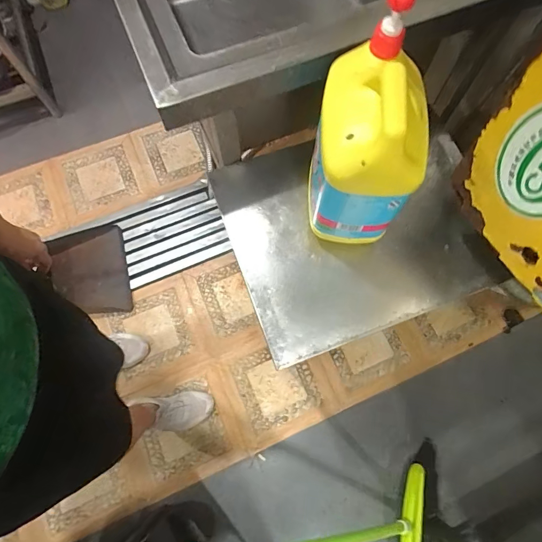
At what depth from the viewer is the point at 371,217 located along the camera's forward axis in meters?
0.521

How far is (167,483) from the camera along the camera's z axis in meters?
1.062

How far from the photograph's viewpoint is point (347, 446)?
1.091m

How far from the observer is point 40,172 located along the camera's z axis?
133.1 cm

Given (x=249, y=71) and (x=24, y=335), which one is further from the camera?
(x=249, y=71)

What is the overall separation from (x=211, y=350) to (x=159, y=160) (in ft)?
2.334

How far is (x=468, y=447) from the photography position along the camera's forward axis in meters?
1.082

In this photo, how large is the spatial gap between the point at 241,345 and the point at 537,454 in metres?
0.911

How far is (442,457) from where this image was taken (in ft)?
3.491

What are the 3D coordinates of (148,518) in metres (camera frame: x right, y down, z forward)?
(-0.328, 0.664, 1.042)

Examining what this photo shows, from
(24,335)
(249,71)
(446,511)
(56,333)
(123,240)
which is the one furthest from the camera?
(123,240)

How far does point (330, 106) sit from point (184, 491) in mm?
1050

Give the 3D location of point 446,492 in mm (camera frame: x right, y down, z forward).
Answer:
(474, 597, 1028)

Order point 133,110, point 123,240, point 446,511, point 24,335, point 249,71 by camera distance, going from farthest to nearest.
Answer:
point 133,110 > point 123,240 > point 446,511 > point 249,71 > point 24,335

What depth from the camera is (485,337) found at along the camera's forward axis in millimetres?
1160

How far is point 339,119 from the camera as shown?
1.490ft

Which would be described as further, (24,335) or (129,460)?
(129,460)

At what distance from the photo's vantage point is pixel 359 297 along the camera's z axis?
25.01 inches

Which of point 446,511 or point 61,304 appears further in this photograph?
point 446,511

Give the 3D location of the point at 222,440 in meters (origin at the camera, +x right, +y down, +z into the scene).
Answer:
(-0.137, 0.476, 1.079)

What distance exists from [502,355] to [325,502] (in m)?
0.685

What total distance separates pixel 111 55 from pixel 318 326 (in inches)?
62.37

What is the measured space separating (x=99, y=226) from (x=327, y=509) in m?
1.100
